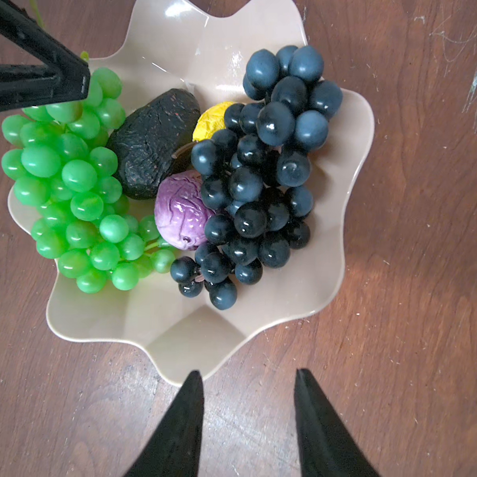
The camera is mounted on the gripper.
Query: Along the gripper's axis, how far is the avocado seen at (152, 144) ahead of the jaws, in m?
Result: Around 0.138 meters
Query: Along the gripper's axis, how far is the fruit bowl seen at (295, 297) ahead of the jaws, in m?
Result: Around 0.064 meters
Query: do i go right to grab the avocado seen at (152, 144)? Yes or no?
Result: No
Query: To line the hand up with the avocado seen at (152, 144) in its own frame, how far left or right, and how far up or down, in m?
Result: Left: 0.067 meters, then up: 0.054 meters
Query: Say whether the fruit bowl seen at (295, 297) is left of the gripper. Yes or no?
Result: No
